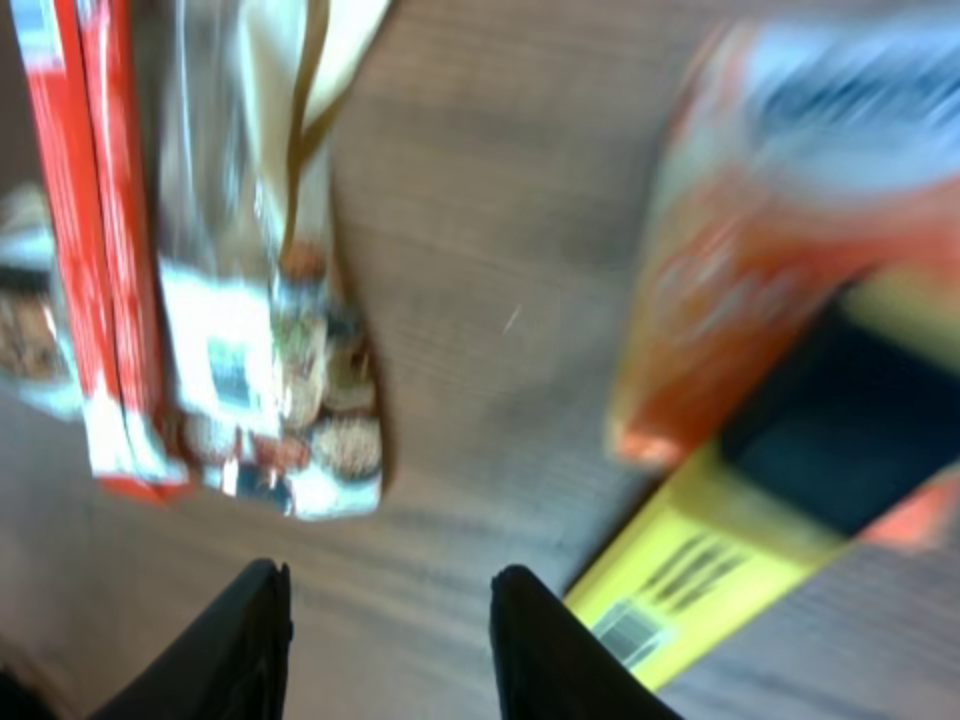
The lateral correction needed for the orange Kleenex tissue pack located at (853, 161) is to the right.
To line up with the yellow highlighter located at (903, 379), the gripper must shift right.
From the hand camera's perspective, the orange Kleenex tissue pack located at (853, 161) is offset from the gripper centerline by 5.9 cm up.
